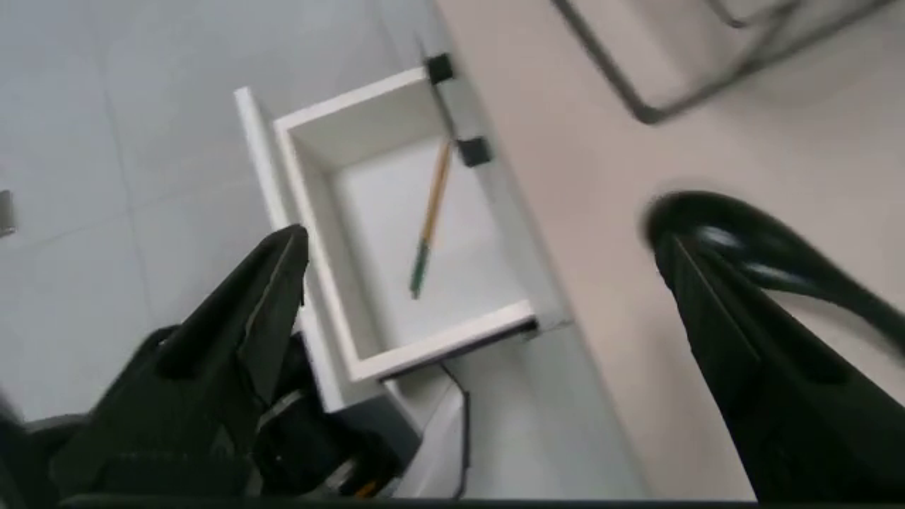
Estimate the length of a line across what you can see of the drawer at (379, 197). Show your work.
True size ≈ 32.1 cm
Opposite edges: (347, 94), (429, 360)
Apparent size = √((429 - 347)² + (360 - 94)²) = 278 px
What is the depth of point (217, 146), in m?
1.145
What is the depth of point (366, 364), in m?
0.499
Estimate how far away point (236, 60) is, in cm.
117.5
